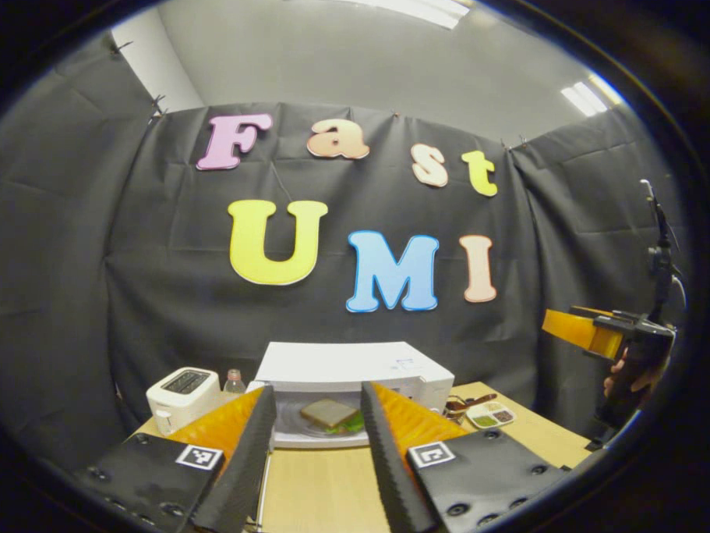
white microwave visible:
YES
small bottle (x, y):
[234, 381]
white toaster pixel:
[181, 390]
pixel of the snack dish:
[489, 415]
